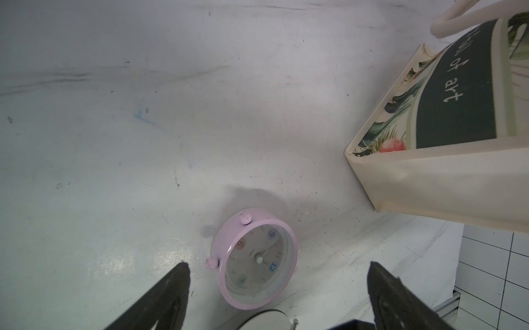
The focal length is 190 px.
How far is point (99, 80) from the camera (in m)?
0.13
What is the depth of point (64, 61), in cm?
12.5
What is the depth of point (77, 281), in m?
0.14
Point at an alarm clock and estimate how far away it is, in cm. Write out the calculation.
Pixel: (252, 259)
Edge pixels: (215, 236), (287, 283)
Size in pixels = √((287 − 215)² + (283 − 236)²) = 86 px
Physical size ≈ 8.8 cm
Distance from the camera = focal length × physical size / size in pixels = 190 × 8.8 / 86 = 19.4 cm
